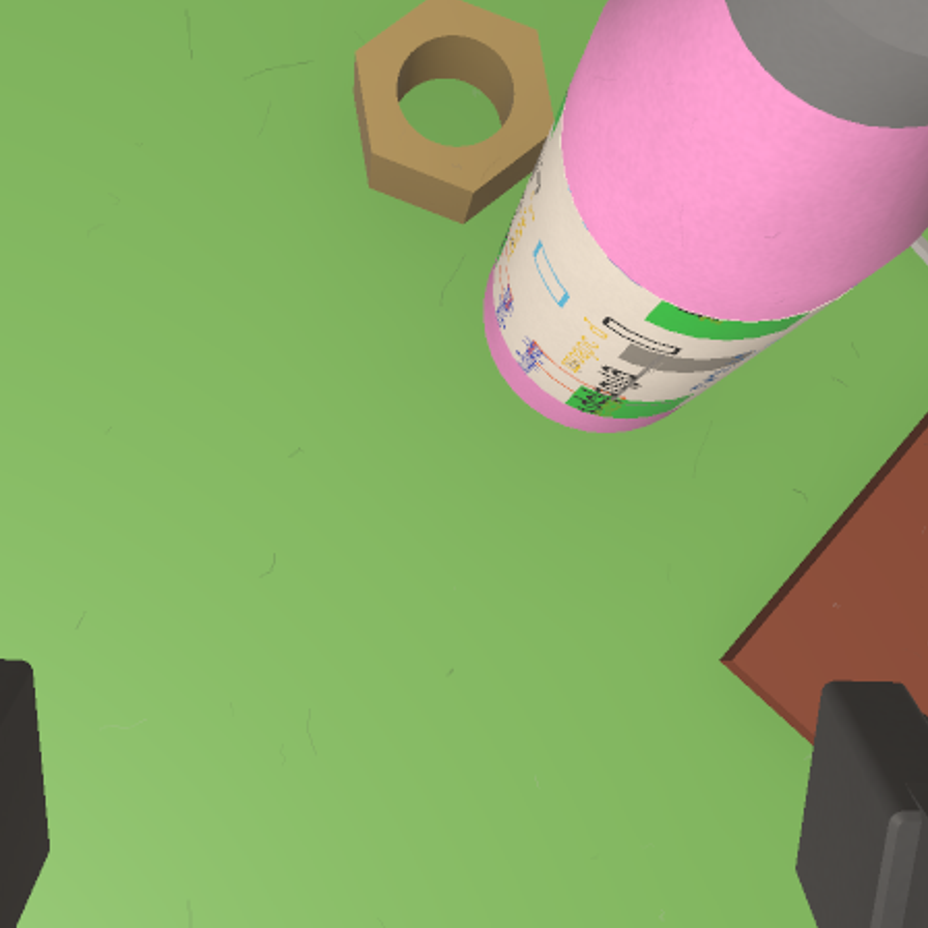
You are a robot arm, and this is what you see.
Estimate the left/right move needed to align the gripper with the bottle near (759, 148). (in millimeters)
Right 31 mm
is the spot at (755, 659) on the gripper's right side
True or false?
True
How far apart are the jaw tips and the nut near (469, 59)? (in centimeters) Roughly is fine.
15 cm
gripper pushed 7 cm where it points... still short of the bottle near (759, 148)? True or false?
False
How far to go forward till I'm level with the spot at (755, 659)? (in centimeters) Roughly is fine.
10 cm
